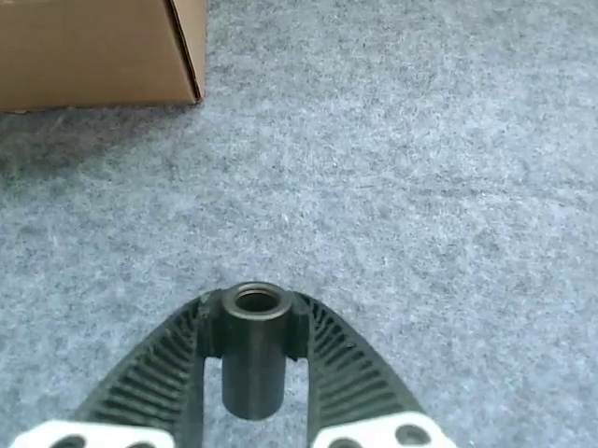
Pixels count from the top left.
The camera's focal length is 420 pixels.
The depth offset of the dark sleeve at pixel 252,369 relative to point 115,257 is -57 mm.
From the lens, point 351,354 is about 97 mm away.
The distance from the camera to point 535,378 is 153 mm.
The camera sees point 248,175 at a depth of 181 mm.
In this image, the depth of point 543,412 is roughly 149 mm.
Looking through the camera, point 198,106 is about 194 mm away.
